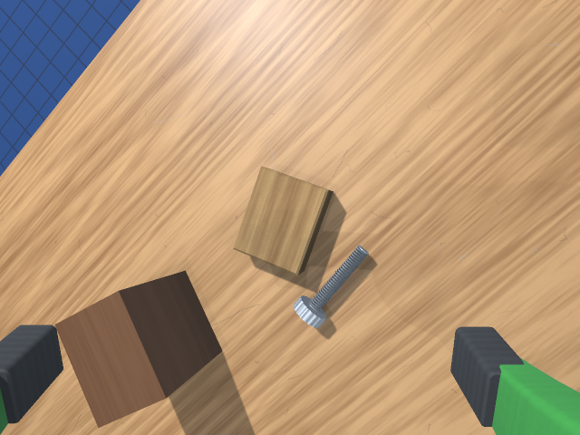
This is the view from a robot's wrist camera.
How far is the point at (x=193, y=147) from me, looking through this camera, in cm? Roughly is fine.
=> roughly 26 cm
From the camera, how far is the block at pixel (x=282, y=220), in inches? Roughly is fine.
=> roughly 9 in
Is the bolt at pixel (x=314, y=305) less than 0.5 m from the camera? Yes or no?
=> yes
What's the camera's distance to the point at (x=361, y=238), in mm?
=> roughly 235 mm
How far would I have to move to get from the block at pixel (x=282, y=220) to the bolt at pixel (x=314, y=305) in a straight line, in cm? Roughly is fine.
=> roughly 5 cm
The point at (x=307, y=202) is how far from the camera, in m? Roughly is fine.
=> roughly 0.22 m
